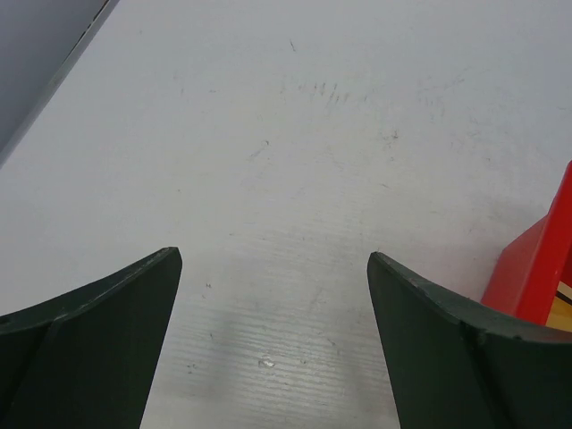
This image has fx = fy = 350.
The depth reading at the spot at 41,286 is 8.5 inches.
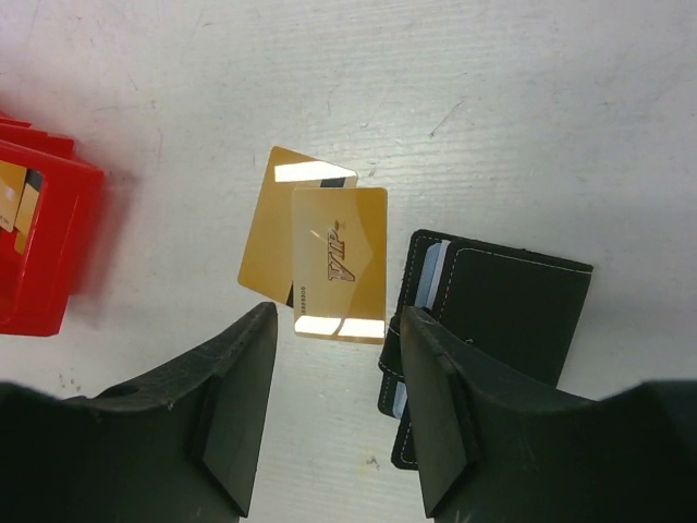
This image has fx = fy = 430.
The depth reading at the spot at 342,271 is 9.3 inches.
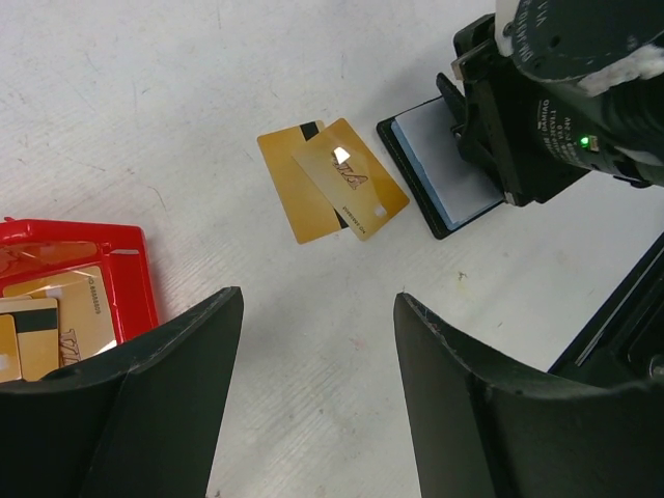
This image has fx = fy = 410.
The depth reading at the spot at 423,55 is 13.6 inches.
